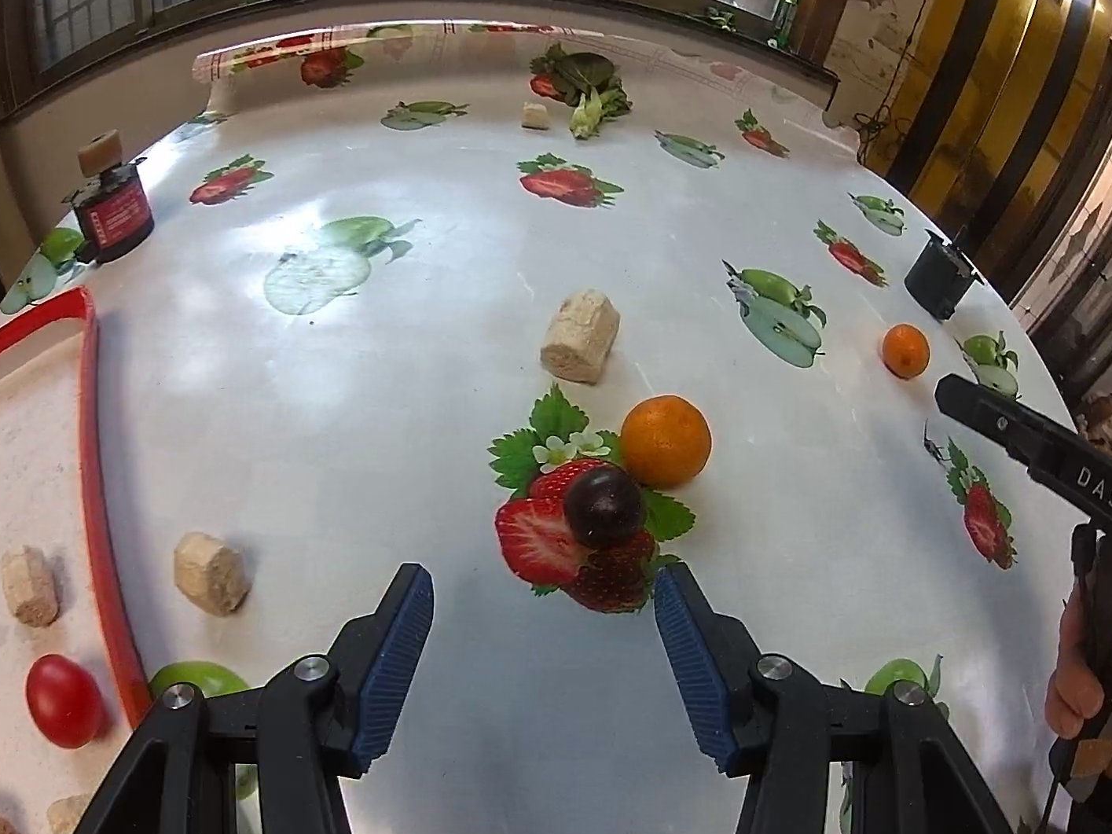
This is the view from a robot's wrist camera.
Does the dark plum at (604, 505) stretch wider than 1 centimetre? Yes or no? Yes
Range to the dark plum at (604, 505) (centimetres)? 15.8 centimetres
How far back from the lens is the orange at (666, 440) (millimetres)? 169 millimetres
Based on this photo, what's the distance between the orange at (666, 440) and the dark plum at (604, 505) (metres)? 0.034 metres
